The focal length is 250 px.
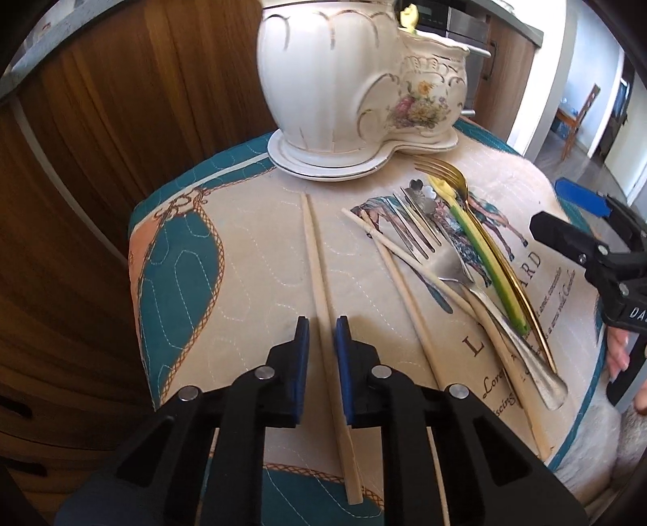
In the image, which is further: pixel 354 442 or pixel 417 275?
pixel 417 275

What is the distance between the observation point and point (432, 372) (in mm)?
111

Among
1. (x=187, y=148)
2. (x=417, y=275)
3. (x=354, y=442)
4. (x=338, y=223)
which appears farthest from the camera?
(x=187, y=148)

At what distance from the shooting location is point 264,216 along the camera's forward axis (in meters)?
0.165

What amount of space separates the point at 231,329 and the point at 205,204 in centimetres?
10.0

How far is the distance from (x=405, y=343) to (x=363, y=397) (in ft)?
0.199

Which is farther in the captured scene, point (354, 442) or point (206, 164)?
point (206, 164)

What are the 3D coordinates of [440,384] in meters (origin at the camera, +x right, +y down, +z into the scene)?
(0.061, 0.061, 0.106)

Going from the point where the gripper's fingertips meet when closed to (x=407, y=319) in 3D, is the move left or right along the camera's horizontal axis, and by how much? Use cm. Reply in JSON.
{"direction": "right", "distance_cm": 4.7}

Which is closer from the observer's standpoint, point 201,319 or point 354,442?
point 354,442

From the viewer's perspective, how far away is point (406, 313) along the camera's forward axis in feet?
0.422

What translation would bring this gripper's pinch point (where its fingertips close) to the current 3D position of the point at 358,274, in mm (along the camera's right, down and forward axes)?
(22, -29, 12)

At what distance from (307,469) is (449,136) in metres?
0.266

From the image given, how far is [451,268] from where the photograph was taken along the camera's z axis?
13.9 centimetres

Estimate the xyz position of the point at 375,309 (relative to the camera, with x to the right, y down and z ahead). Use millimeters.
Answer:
(30, 23, 131)

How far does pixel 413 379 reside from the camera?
109 mm

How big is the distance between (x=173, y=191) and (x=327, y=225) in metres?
0.140

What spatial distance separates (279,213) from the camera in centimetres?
16.7

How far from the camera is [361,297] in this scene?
0.135 metres

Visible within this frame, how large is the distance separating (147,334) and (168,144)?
0.352 metres

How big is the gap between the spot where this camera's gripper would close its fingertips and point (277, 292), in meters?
0.032

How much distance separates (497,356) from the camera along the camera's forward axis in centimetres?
10.9

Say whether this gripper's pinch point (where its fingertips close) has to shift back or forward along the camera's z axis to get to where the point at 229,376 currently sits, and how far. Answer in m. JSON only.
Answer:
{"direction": "back", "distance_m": 0.019}

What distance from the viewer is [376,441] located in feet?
0.307

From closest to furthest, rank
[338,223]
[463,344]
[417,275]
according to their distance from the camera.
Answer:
1. [463,344]
2. [417,275]
3. [338,223]

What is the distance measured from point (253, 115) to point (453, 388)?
1.494ft

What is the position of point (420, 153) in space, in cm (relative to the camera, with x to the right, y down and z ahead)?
(8.8, -9.9, 19.0)
